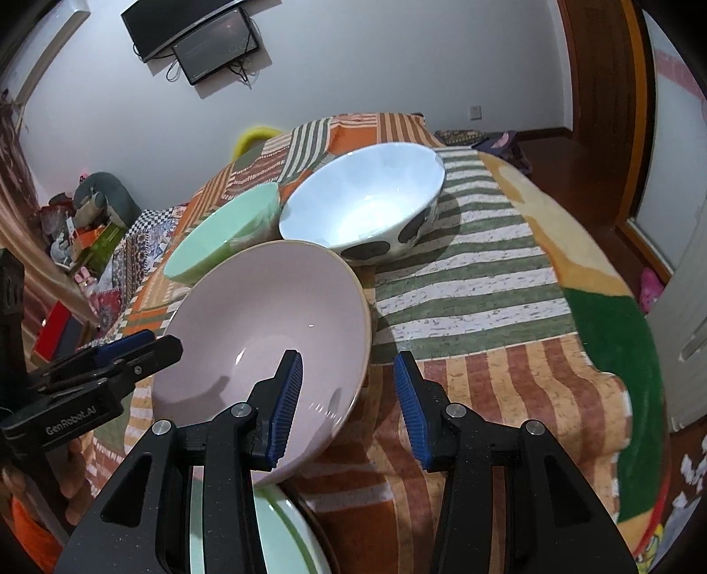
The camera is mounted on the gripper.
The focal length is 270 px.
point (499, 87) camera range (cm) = 110
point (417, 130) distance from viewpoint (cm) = 53
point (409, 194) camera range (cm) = 23
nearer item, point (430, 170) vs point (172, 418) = point (172, 418)
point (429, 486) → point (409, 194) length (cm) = 23
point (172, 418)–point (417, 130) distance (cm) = 66
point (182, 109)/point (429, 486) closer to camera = point (429, 486)
